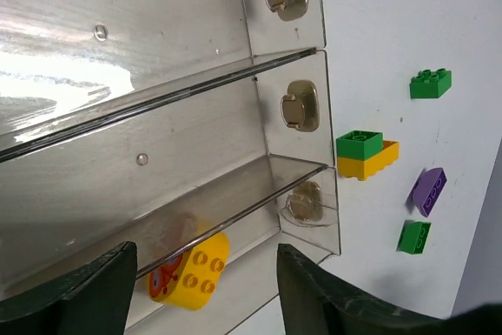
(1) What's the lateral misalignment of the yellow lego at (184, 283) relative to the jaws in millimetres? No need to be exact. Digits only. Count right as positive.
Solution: -17
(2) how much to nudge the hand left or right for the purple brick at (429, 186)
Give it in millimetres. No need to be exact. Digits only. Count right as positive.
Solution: +290
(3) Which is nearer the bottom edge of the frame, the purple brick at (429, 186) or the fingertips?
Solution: the fingertips
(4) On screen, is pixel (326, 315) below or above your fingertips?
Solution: below
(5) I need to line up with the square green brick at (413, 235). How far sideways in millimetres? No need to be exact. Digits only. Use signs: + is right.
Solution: +278
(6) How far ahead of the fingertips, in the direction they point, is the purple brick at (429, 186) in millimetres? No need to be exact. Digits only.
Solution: 237
